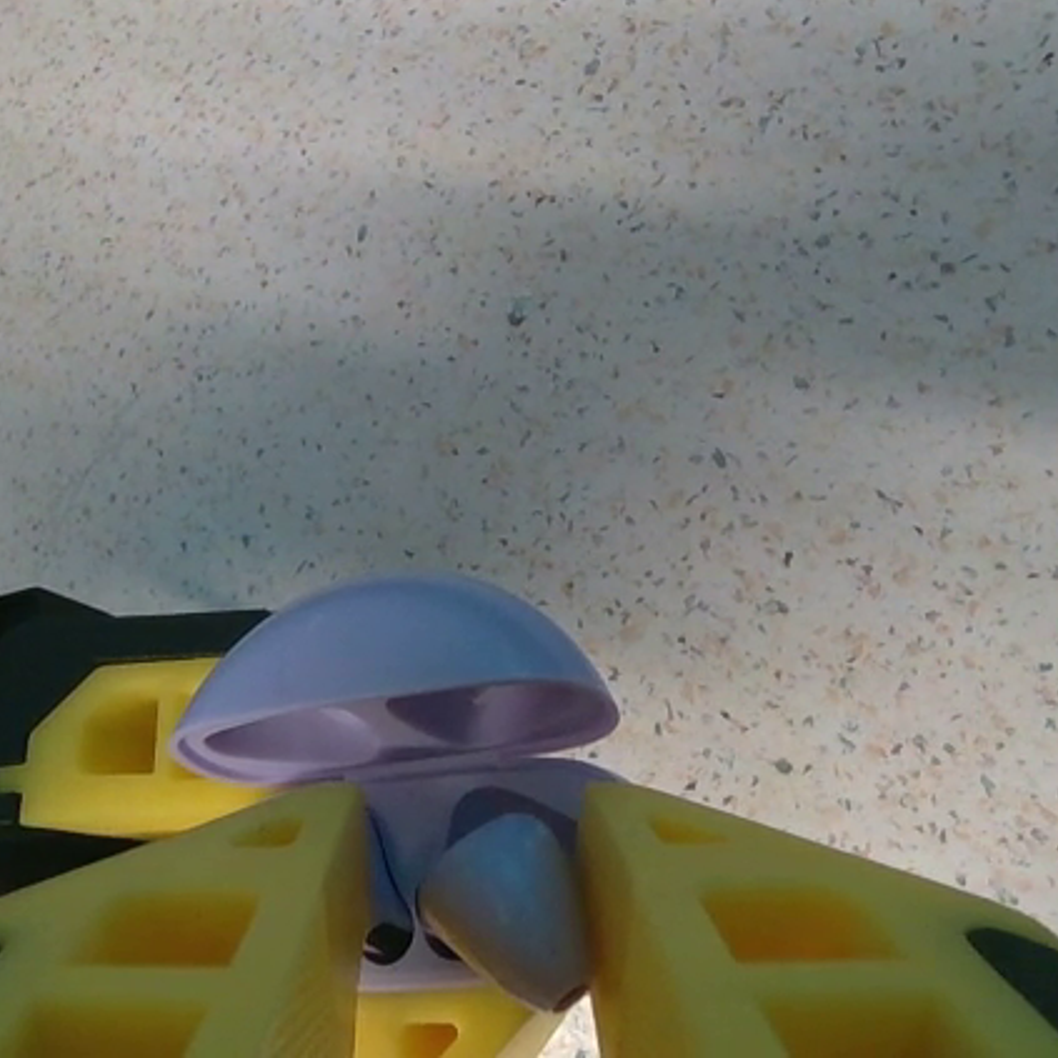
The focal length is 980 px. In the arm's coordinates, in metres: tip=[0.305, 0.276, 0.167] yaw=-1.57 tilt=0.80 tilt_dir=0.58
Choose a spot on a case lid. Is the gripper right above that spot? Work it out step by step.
Case lid: at (408, 671)
Where the gripper would land: (473, 831)
Offset right in the image ≈ -0.004 m
Offset up in the image ≈ 0.015 m
Image right, in the arm's axes = (cos(yaw), sin(yaw)) = (cos(-1.57), sin(-1.57)) = (0.001, -1.000)
Image up, in the arm's axes = (-sin(yaw), cos(yaw)) = (1.000, 0.001)
Move = offset right × image right + offset up × image up = -0.004 × (0.001, -1.000) + 0.015 × (1.000, 0.001) = (0.015, 0.004) m
Goal = tip + move = (0.305, 0.276) + (0.015, 0.004) = (0.320, 0.280) m
Length of the move = √(0.015² + 0.004²) = 0.016 m
Lined up (within 0.02 m)? 0.016 < 0.02, so yes
